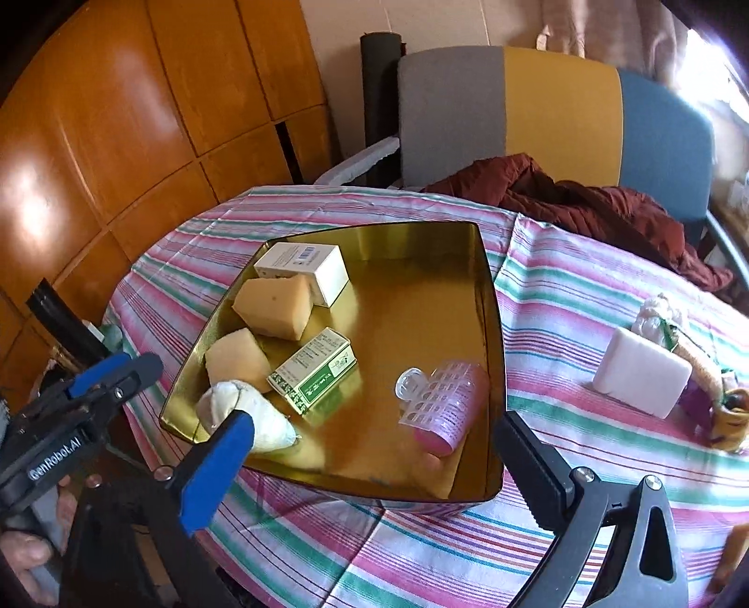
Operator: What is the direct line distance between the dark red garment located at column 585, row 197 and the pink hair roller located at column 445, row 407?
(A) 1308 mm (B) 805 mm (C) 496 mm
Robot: C
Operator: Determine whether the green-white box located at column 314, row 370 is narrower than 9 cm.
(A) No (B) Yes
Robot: B
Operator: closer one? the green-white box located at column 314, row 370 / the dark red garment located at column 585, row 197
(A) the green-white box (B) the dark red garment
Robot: A
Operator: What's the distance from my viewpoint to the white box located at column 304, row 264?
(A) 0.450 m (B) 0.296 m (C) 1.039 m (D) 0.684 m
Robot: B
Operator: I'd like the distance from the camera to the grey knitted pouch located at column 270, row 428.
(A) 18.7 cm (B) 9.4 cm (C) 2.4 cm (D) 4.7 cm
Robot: A
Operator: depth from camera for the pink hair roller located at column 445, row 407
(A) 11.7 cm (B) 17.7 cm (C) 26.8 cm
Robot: B
